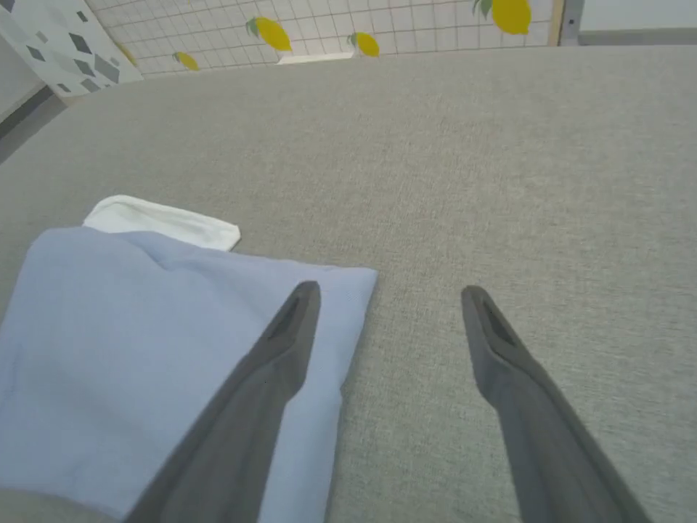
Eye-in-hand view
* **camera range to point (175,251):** 234 mm
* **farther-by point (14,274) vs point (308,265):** 121 mm
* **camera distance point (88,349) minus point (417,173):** -51 mm
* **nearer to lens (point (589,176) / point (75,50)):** point (589,176)
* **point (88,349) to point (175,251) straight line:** 70 mm
